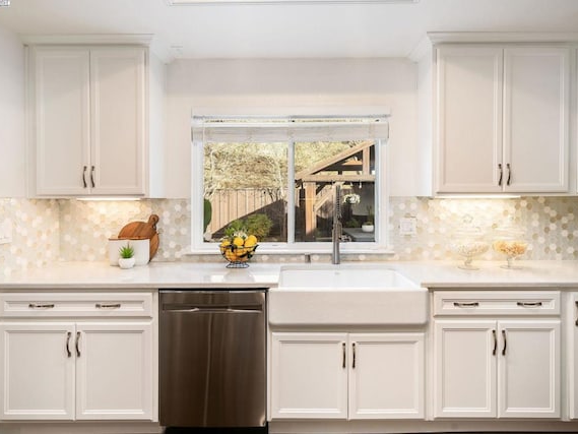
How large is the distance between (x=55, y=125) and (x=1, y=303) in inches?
42.6

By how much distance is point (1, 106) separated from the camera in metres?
2.40

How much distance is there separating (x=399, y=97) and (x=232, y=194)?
4.49 feet

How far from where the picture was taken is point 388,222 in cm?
293

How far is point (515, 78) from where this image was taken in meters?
2.52

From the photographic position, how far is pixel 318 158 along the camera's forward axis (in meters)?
3.04

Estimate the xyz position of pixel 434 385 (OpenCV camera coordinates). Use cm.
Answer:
(78, 91, 224)

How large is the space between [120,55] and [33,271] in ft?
4.65

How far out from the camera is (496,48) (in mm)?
2518

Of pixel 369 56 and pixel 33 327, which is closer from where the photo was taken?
pixel 33 327

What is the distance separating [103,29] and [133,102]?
1.41 feet

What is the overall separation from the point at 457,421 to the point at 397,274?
88 cm

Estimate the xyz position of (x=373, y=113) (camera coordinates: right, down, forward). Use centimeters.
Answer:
(58, -72, 289)

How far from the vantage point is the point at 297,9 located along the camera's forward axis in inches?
86.4

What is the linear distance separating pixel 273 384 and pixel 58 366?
3.77ft

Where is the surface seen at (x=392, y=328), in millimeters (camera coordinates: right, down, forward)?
(553, 596, 2225)

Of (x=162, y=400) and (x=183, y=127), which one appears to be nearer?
(x=162, y=400)

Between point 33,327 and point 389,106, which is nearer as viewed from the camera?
point 33,327

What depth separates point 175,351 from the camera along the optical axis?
224 centimetres

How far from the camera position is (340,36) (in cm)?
254

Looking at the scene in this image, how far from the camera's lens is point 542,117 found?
2.52 metres
